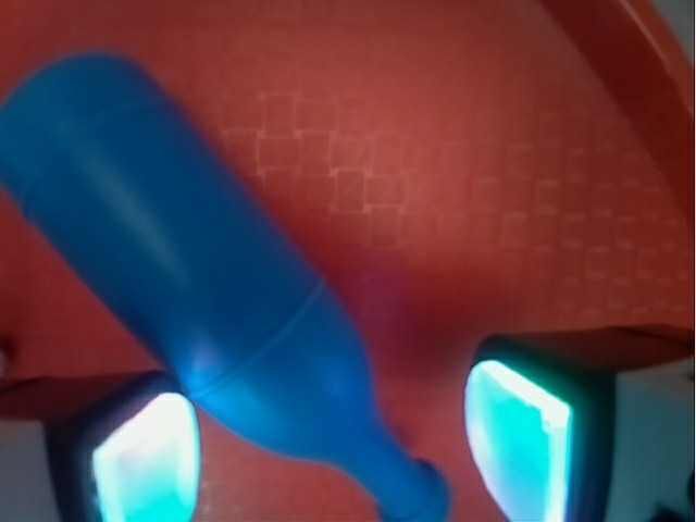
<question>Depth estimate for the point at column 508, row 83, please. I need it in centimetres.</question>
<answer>About 8.9 cm</answer>
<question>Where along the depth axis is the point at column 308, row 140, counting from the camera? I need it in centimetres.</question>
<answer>About 8.7 cm</answer>
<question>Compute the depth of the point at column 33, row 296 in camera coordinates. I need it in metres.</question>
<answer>About 0.088 m</answer>
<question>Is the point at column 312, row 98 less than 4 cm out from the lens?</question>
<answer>Nope</answer>
